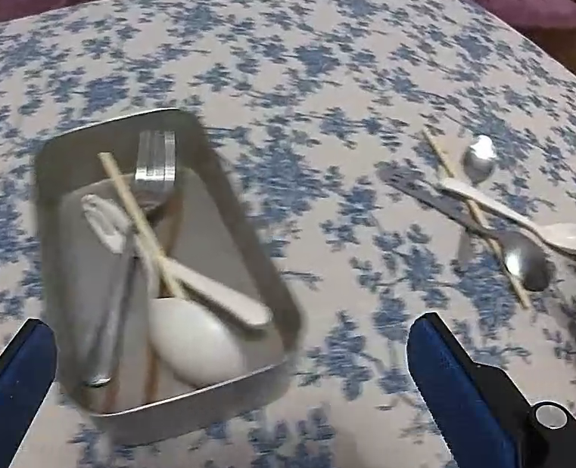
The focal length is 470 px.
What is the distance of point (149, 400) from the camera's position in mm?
237

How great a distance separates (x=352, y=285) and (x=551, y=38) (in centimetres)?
112.7

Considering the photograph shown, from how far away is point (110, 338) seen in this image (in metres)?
0.259

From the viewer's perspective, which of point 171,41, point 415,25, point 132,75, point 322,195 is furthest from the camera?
point 415,25

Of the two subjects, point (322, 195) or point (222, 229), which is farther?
point (322, 195)

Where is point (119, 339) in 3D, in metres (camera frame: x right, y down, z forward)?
(-0.099, 0.065, 0.260)

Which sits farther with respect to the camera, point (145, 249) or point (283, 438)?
point (145, 249)

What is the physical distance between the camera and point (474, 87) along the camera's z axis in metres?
0.477

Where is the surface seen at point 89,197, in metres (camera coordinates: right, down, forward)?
(-0.138, -0.024, 0.304)

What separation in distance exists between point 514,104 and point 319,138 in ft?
0.803

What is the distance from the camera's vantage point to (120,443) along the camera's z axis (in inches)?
8.55

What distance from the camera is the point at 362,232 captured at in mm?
330

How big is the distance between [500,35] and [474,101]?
22.2 cm

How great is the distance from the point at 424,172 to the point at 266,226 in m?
0.147

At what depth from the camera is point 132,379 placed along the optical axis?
0.800 feet

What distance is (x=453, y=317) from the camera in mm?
289

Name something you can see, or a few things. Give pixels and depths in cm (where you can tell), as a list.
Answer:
- chopstick [476,209]: 35.1 cm
- fork [157,164]: 31.6 cm
- tray [280,323]

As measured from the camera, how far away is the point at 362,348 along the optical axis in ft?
0.891
